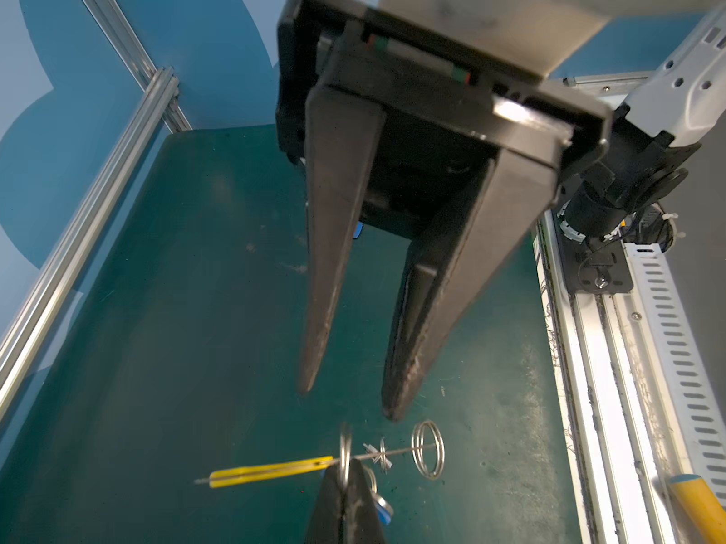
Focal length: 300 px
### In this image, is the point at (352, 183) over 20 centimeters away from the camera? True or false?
false

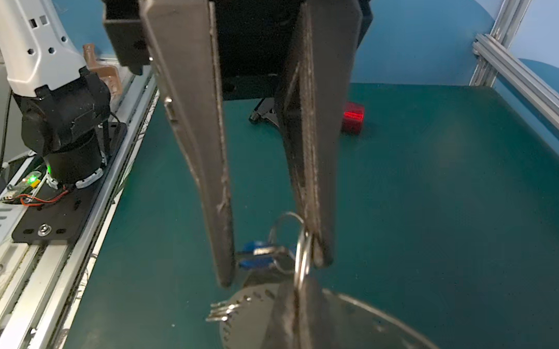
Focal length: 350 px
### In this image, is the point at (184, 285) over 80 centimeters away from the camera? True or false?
false

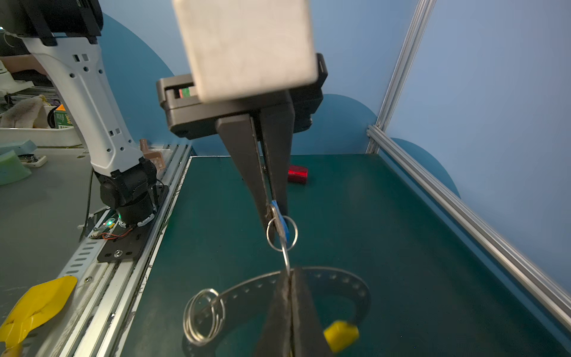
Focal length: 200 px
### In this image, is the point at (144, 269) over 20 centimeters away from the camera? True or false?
true

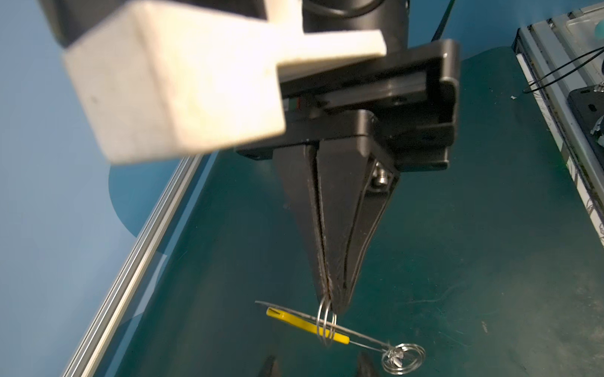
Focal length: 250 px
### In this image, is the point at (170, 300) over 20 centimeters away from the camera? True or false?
true

